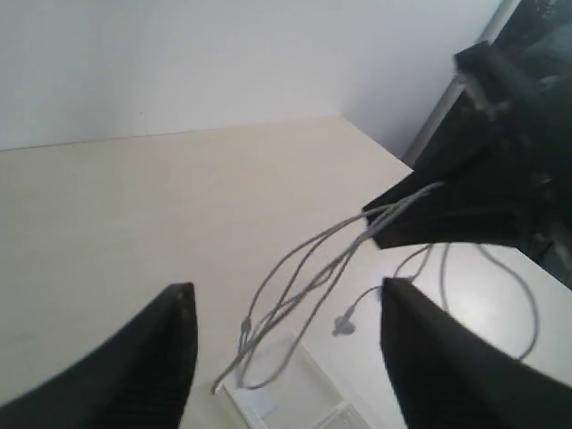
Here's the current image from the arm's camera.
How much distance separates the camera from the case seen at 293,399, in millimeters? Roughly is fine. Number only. 455
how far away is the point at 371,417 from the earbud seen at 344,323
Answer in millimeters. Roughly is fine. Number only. 115
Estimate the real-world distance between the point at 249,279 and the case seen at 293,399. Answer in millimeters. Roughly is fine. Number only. 156
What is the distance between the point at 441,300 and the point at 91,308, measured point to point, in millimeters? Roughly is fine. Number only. 473
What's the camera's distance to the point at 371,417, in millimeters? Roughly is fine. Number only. 470
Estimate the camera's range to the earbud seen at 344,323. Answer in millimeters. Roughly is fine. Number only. 558
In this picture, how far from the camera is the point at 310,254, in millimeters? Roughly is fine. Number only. 636
